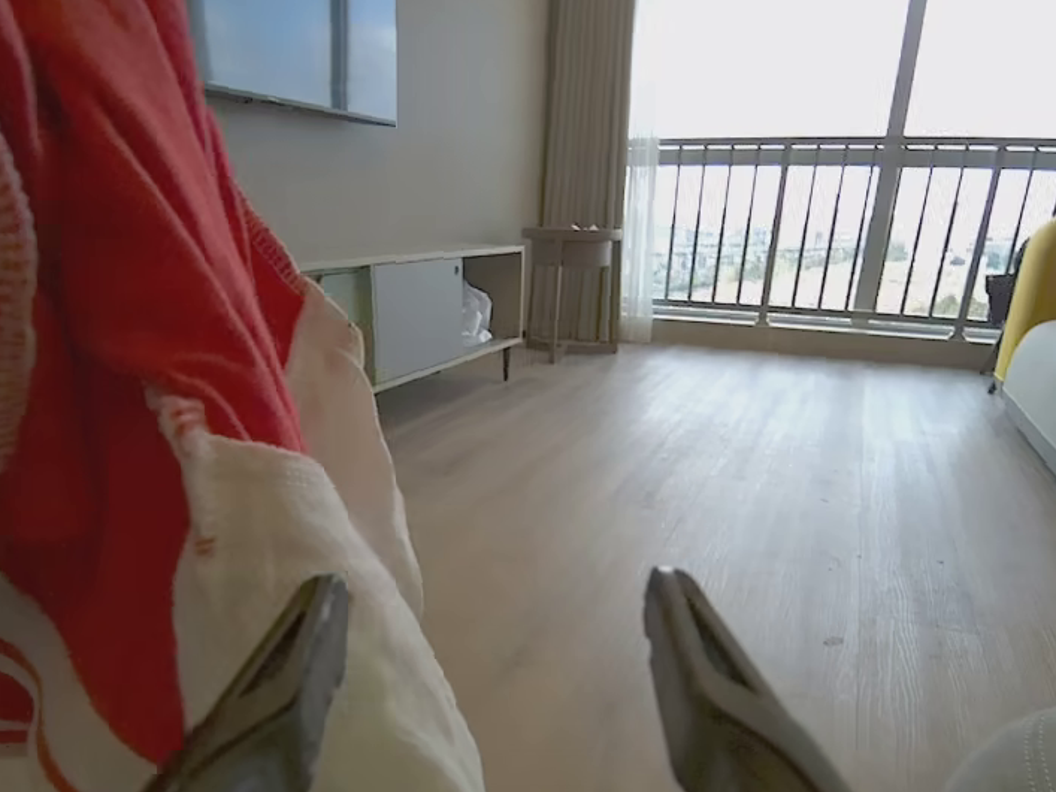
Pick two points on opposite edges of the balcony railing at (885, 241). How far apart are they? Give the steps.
True size ~ 75.2 cm
Edge pixels: (884, 322), (887, 144)
Size in pixels = sqrt((887 - 884)**2 + (322 - 144)**2) = 178 px
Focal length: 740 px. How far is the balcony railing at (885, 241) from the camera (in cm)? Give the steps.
Depth = focal length * true size / size in pixels = 740 * 75.2 / 178 = 312.6 cm
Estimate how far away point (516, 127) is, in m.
3.228
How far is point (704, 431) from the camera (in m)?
2.169
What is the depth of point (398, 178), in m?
2.560
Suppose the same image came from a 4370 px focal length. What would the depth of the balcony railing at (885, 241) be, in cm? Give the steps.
Depth = focal length * true size / size in pixels = 4370 * 75.2 / 178 = 1846.2 cm
